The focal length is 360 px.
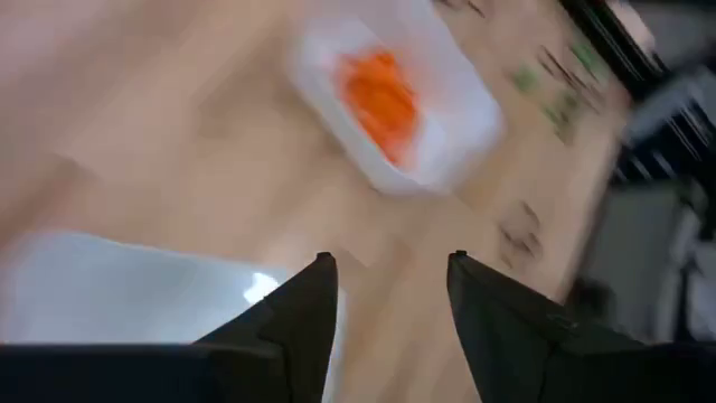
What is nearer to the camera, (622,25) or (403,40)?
(403,40)

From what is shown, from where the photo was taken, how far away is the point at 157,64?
0.311m

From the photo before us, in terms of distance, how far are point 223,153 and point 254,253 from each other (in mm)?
94

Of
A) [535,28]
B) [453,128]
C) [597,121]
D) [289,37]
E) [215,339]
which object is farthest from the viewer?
[597,121]

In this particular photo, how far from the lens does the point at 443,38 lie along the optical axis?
1.195ft

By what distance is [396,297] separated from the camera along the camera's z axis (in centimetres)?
38.4

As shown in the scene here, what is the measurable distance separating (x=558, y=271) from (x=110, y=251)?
52.3cm

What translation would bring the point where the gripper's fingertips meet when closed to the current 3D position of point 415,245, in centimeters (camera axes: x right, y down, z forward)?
(5.1, 2.6, 29.4)

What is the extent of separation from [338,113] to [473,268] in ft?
0.883

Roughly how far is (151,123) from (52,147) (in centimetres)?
7.0

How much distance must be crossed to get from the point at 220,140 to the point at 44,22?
0.504 ft

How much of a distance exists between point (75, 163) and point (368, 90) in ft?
0.864

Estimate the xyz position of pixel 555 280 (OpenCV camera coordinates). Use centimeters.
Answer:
(26.8, 10.3, 49.6)

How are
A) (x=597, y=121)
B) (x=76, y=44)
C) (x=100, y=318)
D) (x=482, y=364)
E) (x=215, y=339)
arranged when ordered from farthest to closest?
(x=597, y=121), (x=76, y=44), (x=100, y=318), (x=482, y=364), (x=215, y=339)

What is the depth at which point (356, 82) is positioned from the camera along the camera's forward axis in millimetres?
373

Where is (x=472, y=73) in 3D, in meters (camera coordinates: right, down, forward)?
(0.114, -0.134, 0.367)

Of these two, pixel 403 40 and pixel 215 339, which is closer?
pixel 215 339

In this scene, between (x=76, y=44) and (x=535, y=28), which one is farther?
(x=535, y=28)

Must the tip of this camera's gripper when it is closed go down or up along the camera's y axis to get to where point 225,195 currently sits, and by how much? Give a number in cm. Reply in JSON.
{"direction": "up", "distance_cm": 2.8}

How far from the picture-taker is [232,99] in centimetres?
33.6

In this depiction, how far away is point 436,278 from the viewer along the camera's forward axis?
0.410 m

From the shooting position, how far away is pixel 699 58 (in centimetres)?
57.6

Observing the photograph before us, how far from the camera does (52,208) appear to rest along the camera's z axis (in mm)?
266

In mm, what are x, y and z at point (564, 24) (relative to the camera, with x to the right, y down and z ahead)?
(337, -300, 594)

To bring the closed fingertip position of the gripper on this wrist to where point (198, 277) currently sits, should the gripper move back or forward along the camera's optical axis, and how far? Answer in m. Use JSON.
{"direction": "forward", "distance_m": 0.191}

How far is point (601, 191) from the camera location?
1.882 ft

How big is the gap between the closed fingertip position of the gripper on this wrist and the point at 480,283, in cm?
3.2
